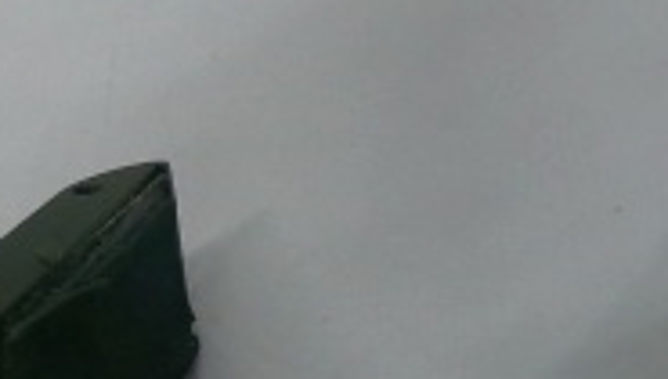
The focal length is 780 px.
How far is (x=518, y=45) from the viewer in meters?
0.119

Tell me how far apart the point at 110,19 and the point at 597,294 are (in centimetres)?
8.4

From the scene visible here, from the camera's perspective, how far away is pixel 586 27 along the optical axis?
0.119 m

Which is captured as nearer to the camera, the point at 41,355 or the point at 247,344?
the point at 41,355

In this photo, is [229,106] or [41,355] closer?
[41,355]

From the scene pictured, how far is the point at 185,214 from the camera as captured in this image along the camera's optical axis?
0.365ft

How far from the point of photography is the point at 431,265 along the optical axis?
104mm

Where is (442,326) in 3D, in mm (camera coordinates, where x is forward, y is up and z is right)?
(100, -18, 14)

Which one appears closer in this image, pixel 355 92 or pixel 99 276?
pixel 99 276

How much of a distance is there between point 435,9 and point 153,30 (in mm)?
44

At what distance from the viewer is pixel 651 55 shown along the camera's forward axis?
0.116 meters

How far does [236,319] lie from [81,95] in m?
0.043

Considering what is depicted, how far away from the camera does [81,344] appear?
72 millimetres

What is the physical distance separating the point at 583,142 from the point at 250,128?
1.90 inches

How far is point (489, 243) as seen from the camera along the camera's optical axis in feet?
0.342

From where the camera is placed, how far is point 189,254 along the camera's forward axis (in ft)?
0.354

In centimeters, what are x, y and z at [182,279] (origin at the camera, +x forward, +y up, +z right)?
(9.2, -1.0, -1.7)

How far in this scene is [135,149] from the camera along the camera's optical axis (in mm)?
117

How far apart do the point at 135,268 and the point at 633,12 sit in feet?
0.279

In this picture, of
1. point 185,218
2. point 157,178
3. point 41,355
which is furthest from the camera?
point 185,218

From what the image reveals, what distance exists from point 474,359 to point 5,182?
0.069 metres

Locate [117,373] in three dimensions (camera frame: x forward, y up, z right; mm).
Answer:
(78, -18, -20)

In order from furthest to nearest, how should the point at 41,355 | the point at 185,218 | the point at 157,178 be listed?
the point at 185,218, the point at 157,178, the point at 41,355
